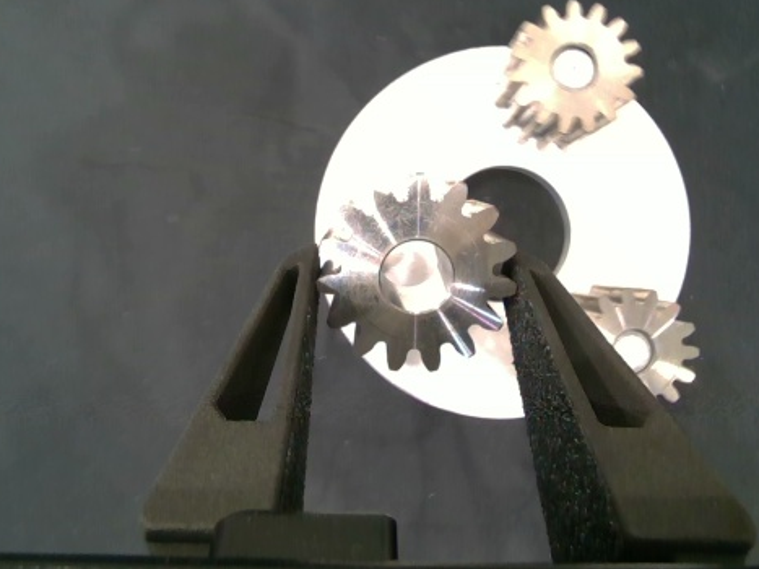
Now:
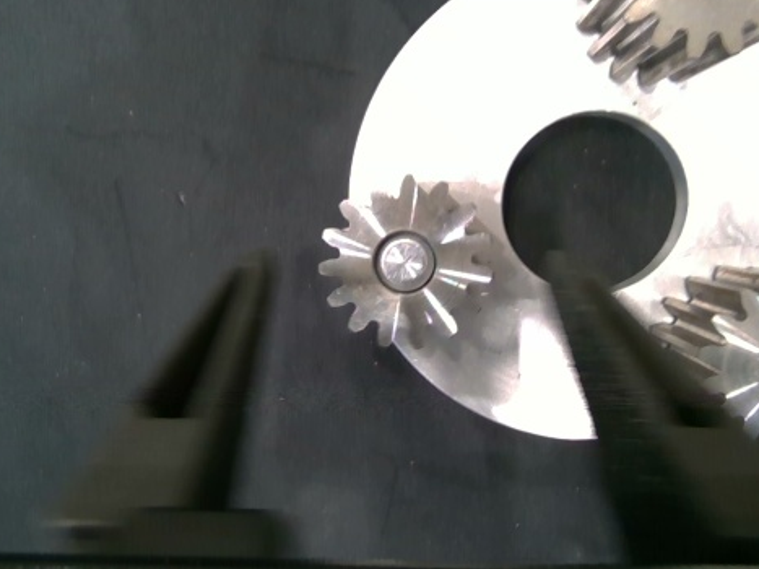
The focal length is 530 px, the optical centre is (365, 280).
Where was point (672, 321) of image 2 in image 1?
hidden
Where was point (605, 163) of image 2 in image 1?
[504, 206]
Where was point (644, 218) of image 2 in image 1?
[534, 249]
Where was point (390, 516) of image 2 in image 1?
[331, 489]
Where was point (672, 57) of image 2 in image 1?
[550, 131]
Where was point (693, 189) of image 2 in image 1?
[569, 228]
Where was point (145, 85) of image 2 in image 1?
[147, 128]
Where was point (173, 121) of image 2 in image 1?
[168, 157]
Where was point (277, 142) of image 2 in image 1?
[251, 178]
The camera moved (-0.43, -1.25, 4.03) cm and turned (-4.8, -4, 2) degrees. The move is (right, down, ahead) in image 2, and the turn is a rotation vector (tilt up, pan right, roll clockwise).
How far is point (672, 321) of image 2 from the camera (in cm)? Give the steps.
Same point in image 1: hidden, so can't triangulate
Estimated depth ≈ 15.0 cm
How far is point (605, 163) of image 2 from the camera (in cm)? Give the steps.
Same point in image 1: (504, 206)
Lens distortion: small
Without the rotation = (504, 206) rotated by (4.8, 4, -2) degrees = (543, 152)
Shift in x = 543 − 605 = -62 px
Pixels from centre = 543 − 365 = 178 px
Depth = (focal length × move right − pixels from centre × move ahead) / shift = (530 × (-0.43) − 178 × 4.03) / (-62) = (-227.9 − 717.34) / (-62) = -945.24 / (-62) = 15.2 cm
